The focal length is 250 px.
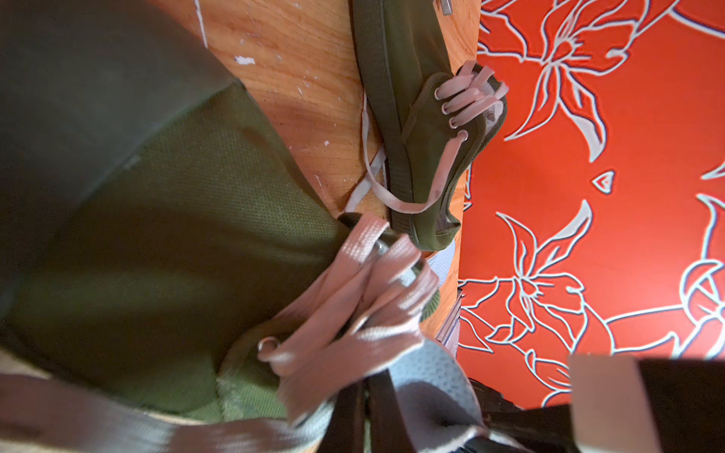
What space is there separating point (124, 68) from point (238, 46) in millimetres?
69

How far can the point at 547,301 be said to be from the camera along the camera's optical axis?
600 mm

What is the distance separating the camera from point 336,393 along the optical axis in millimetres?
79

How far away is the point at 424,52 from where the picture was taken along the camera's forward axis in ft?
0.65

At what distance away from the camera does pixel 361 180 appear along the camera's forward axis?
22.8cm

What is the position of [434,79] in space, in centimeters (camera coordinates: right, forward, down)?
(5.0, 18.9, -9.8)

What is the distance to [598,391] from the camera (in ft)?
0.32

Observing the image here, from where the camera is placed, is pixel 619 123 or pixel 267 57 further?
pixel 619 123

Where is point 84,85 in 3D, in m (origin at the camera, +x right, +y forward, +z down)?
(-0.072, 0.065, -0.032)

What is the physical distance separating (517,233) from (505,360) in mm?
325

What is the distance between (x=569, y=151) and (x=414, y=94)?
52.9 centimetres

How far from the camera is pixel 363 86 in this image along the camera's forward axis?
21.4 cm

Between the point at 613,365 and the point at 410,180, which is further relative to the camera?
the point at 410,180

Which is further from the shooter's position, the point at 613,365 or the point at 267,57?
the point at 267,57

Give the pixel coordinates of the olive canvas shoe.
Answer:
[177,236]

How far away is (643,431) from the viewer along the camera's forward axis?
0.279 feet

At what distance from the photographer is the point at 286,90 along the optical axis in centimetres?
15.1

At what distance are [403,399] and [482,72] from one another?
0.23 meters

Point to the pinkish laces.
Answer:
[354,310]
